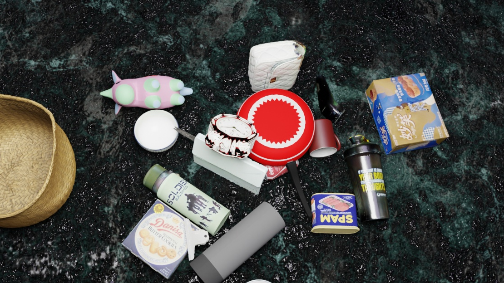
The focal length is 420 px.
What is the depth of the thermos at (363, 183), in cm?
108.5
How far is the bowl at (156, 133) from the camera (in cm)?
112.4
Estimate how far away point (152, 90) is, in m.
1.084
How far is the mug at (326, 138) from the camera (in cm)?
113.4
